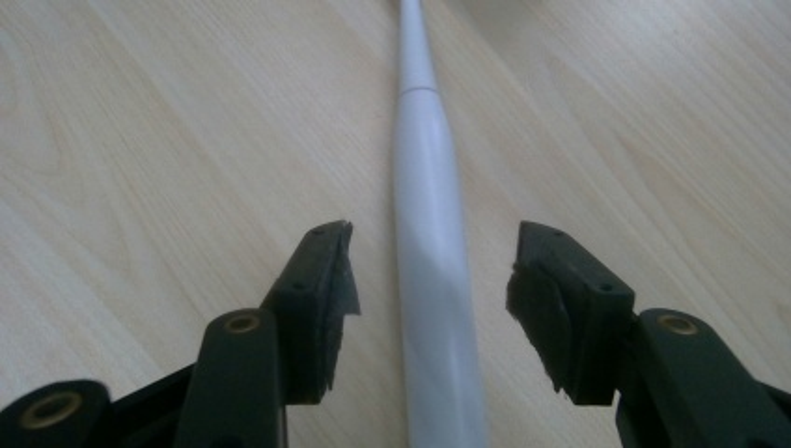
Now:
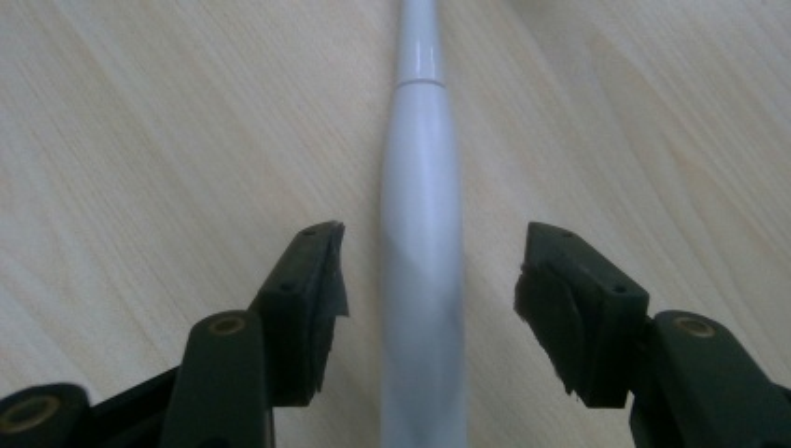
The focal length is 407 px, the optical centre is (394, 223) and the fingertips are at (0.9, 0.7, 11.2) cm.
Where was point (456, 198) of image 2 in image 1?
[455, 185]
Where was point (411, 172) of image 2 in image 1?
[417, 162]
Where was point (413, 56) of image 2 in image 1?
[411, 67]
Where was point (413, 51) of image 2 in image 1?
[411, 62]
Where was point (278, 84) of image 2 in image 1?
[303, 100]
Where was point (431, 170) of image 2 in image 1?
[434, 160]
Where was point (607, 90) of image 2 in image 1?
[565, 98]
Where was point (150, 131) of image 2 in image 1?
[199, 140]
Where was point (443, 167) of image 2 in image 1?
[442, 157]
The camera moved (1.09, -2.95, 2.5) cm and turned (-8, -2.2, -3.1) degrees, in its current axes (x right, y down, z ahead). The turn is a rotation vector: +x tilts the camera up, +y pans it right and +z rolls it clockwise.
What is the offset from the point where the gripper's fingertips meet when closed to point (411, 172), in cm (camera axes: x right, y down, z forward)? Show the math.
Same point in image 1: (417, 162)
Lens distortion: small
Without the rotation = (417, 162) rotated by (8, 2.2, 3.1) degrees = (439, 104)
Parallax in y = 104 - 172 = -68 px
Pixels from centre = 104 - 223 = -119 px
Depth = (focal length · move down - pixels from centre · move ahead) / parallax = (407 · (-2.95) - (-119) · 2.5) / (-68) = (-1200.65 - (-297.5)) / (-68) = -903.15 / (-68) = 13.3 cm
Right of the camera = (x - centre x) · depth / focal length = (411 - 394) · 13.3 / 407 = 0.6 cm
Down from the camera = (y - centre y) · depth / focal length = (172 - 223) · 13.3 / 407 = -1.7 cm
From the fingertips = (right, down, depth) - fingertips = (0.6, -1.7, 13.3) - (0.9, 0.7, 11.2) = (-0.3, -2.4, 2.1) cm
Would the fingertips close on that exact spot? no
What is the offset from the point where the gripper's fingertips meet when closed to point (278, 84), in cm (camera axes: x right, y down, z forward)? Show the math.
Same point in image 1: (303, 100)
Lens distortion: small
Without the rotation = (303, 100) rotated by (8, 2.2, 3.1) degrees = (323, 31)
Parallax in y = 31 - 84 = -53 px
Pixels from centre = 31 - 223 = -192 px
Depth = (focal length · move down - pixels from centre · move ahead) / parallax = (407 · (-2.95) - (-192) · 2.5) / (-53) = (-1200.65 - (-480)) / (-53) = -720.65 / (-53) = 13.6 cm
Right of the camera = (x - centre x) · depth / focal length = (278 - 394) · 13.6 / 407 = -3.9 cm
Down from the camera = (y - centre y) · depth / focal length = (84 - 223) · 13.6 / 407 = -4.6 cm
From the fingertips = (right, down, depth) - fingertips = (-3.9, -4.6, 13.6) - (0.9, 0.7, 11.2) = (-4.8, -5.3, 2.4) cm
Would the fingertips close on that exact spot? no
